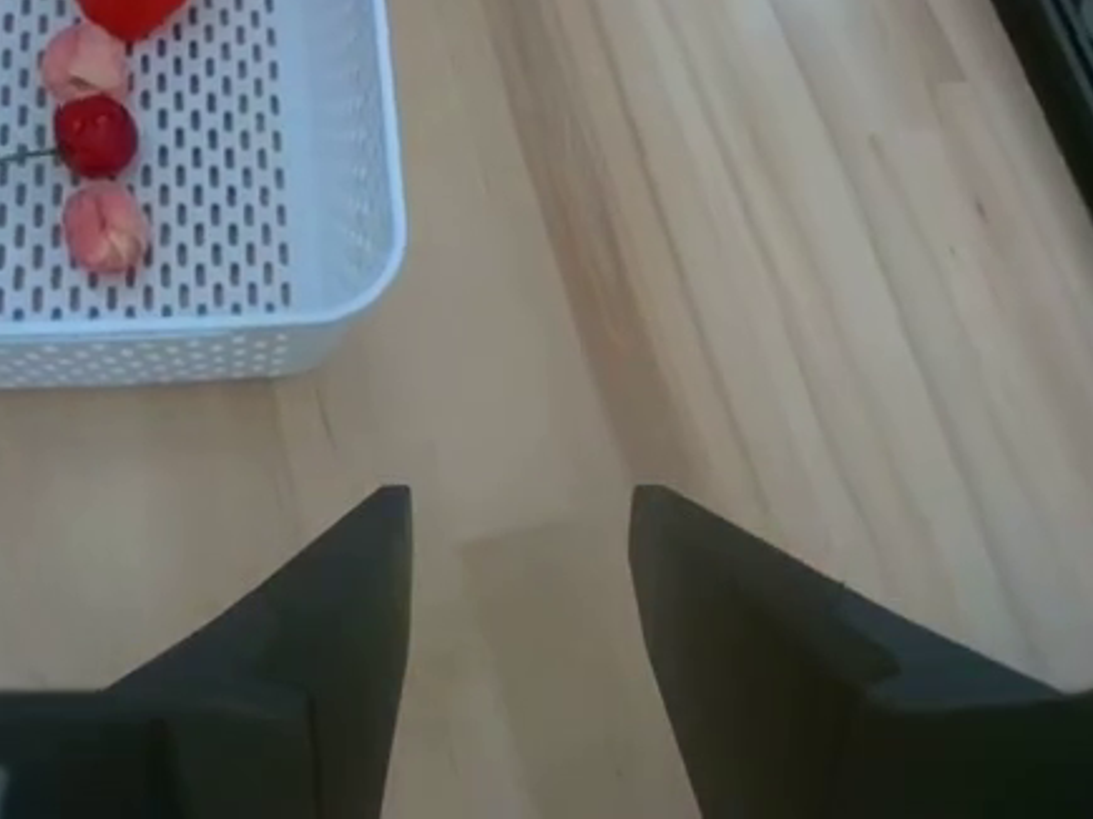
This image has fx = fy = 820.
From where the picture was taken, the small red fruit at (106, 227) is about 25 centimeters away.
